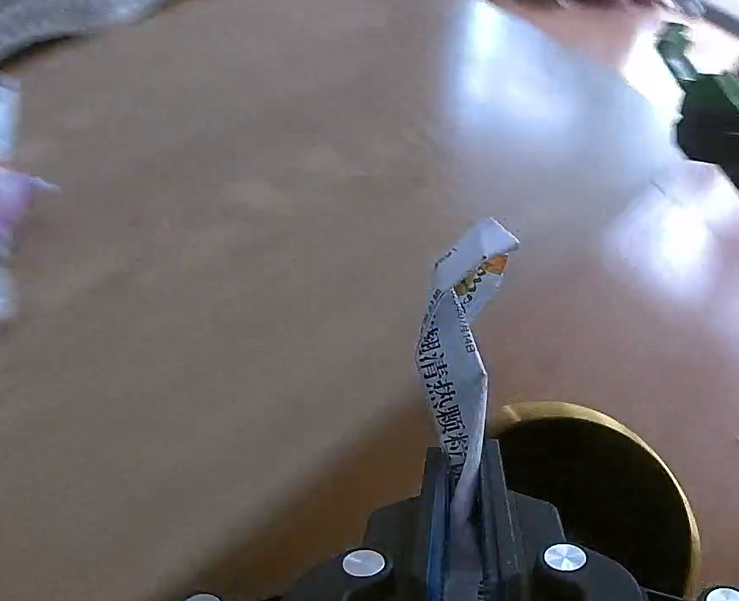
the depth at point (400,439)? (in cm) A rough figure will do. Around 21 centimetres.
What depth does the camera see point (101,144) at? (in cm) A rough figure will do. Looks like 33 centimetres.
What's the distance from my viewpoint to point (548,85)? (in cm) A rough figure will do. Roughly 42 centimetres.
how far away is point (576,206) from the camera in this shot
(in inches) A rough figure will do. Depth: 12 inches.
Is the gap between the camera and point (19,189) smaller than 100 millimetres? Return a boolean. false
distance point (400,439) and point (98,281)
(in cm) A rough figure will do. Straight line: 18 centimetres.
